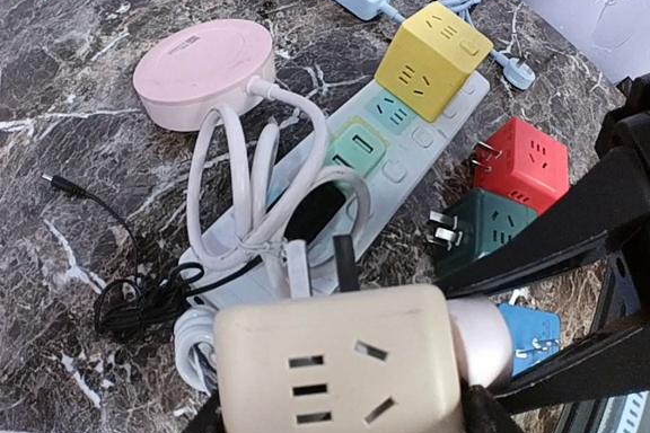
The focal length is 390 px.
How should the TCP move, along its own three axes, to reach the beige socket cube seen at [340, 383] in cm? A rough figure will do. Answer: 0 cm left; 2 cm up; 1 cm back
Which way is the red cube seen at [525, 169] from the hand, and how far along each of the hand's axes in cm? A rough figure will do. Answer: 13 cm right; 0 cm up; 19 cm forward
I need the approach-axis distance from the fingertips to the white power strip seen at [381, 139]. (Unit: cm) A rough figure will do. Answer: about 19 cm
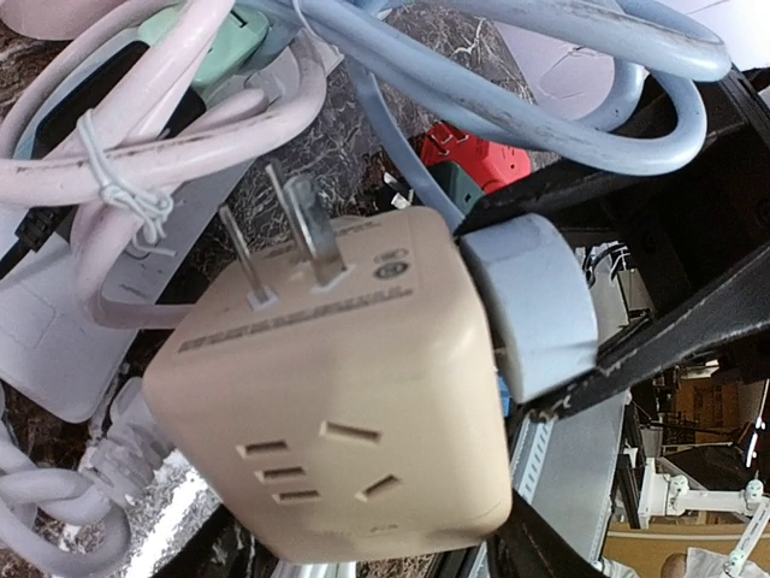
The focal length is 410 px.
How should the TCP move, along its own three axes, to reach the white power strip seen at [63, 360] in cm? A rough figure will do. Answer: 11 cm left; 2 cm up; 3 cm forward
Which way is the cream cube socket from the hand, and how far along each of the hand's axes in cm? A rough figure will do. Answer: 1 cm left; 5 cm up; 2 cm back
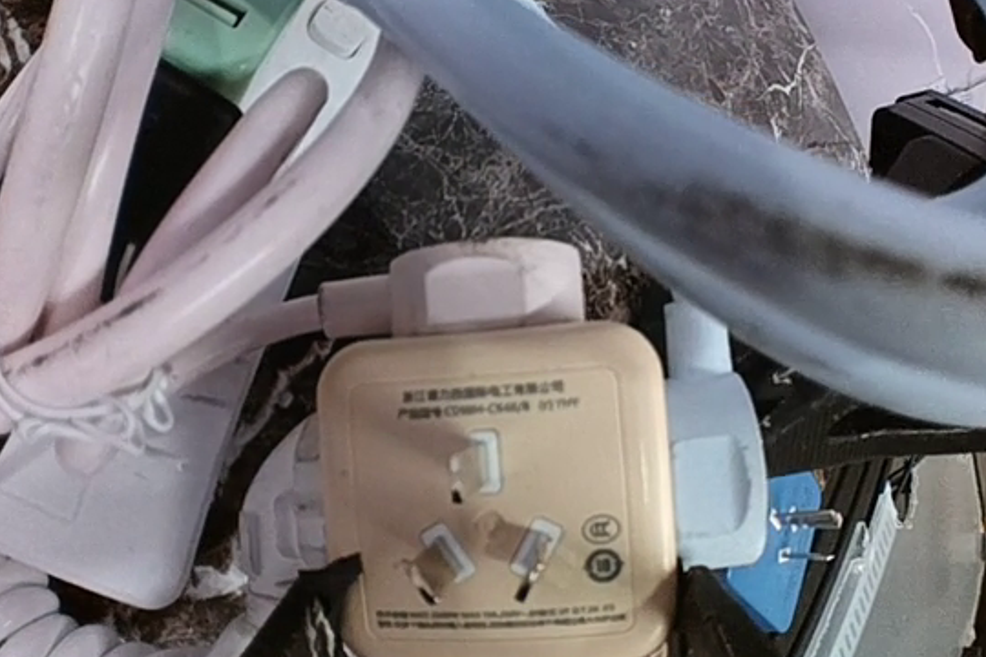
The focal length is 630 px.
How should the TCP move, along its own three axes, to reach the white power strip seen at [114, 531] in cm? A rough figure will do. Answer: 8 cm left; 0 cm up; 1 cm forward
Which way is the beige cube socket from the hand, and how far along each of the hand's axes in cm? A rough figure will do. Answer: 0 cm left; 2 cm up; 1 cm forward
